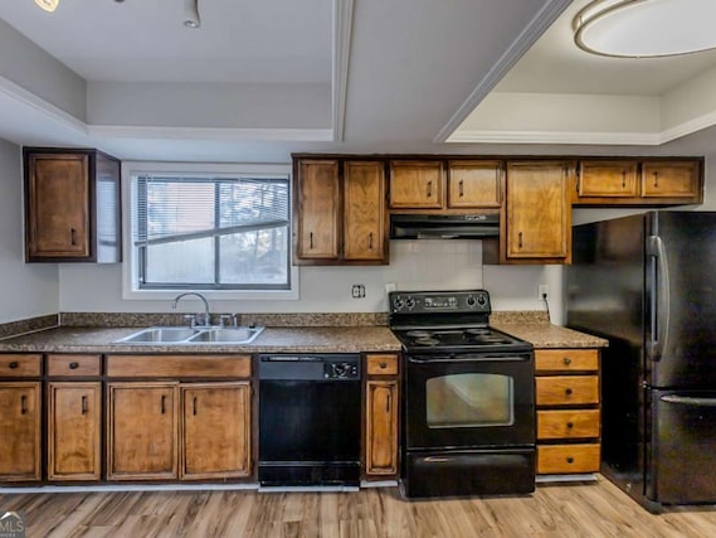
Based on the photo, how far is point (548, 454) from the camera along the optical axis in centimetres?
280

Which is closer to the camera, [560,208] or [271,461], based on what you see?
[271,461]

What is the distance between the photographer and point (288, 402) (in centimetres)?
266

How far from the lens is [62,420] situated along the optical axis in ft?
8.51

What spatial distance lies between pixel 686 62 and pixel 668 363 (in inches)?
65.7

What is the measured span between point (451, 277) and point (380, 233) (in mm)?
754

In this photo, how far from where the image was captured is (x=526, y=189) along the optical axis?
3123mm

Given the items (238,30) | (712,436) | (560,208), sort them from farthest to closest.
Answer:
(560,208) → (712,436) → (238,30)

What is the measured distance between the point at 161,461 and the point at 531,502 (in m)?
2.25

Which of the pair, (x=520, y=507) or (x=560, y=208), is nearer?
(x=520, y=507)

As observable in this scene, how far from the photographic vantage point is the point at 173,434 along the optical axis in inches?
104

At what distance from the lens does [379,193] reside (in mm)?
3059

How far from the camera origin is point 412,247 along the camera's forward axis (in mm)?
3418

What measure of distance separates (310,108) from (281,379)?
1.68m

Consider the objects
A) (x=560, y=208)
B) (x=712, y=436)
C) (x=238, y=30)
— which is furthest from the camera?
(x=560, y=208)

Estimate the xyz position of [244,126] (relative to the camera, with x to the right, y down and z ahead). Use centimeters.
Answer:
(-70, -88, 266)

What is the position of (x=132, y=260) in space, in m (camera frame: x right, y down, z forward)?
(-1.74, -0.07, 3.31)

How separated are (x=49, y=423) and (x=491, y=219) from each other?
10.3 ft

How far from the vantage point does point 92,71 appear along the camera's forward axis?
2.52 meters

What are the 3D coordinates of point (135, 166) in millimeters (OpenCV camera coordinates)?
(-1703, -779, 3286)

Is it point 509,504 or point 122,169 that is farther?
point 122,169

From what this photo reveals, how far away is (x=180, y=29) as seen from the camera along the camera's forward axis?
2.12 metres

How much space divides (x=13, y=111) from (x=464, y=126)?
2541mm
